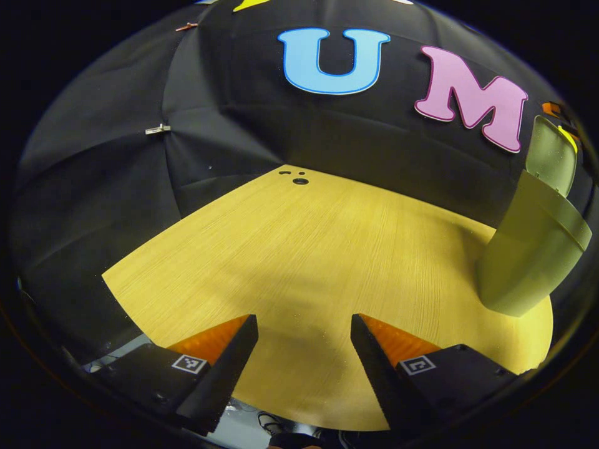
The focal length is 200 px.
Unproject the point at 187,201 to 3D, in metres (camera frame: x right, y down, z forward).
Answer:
(-0.467, -0.114, 0.738)

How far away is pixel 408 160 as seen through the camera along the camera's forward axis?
0.517m

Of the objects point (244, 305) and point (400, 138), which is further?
point (400, 138)

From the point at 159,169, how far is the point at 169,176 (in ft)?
0.188

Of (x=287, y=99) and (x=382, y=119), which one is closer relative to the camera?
(x=382, y=119)

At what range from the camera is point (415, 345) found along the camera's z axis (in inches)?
3.30

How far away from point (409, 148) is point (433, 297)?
46.5 cm

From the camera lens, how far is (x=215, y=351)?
8.5cm

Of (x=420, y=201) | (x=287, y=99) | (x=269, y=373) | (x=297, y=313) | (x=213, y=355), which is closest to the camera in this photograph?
(x=213, y=355)

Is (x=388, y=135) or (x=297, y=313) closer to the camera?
(x=297, y=313)

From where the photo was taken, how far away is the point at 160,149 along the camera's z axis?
1.856 feet

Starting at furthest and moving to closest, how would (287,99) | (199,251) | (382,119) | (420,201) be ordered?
(420,201) → (287,99) → (382,119) → (199,251)

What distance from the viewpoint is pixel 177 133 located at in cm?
58.0

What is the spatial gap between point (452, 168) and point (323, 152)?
0.427m

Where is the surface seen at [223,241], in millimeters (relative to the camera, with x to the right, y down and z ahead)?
(-149, 37, 371)

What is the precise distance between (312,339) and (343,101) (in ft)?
2.098

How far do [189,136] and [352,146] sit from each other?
0.595 metres

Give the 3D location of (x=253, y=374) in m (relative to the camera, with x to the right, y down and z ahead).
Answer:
(-0.054, 0.198, 0.166)

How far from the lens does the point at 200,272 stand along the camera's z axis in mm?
297

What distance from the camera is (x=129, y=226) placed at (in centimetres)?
55.3

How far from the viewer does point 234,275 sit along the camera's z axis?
11.87 inches

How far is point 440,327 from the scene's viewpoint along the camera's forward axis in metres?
0.220

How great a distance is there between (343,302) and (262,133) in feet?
2.207
